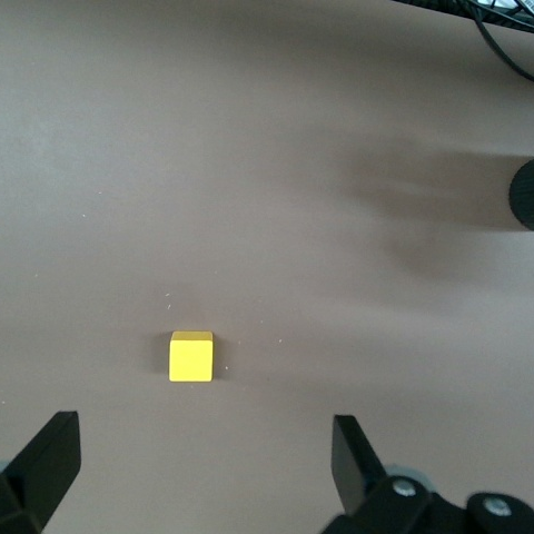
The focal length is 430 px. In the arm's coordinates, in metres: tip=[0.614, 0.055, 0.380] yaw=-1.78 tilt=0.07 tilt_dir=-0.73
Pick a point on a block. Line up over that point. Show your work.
Block: pixel (189, 347)
Spot straight below the gripper: (217, 298)
Offset right in the picture ≈ -0.032 m
Offset up in the picture ≈ -0.050 m
Picture right, in the arm's axes = (cos(yaw), sin(yaw)) = (cos(-1.78), sin(-1.78)) = (-0.208, -0.978)
Picture up, in the arm's axes = (-sin(yaw), cos(yaw)) = (0.978, -0.208)
Move = offset right × picture right + offset up × picture up = -0.032 × (-0.208, -0.978) + (-0.050) × (0.978, -0.208) = (-0.042, 0.042) m
New position = tip + move = (0.614, 0.055) + (-0.042, 0.042) = (0.572, 0.097) m
Distance to move = √((-0.042)² + 0.042²) = 0.059 m
Already lined up (within 0.02 m)? 0.059 ≥ 0.02, so no
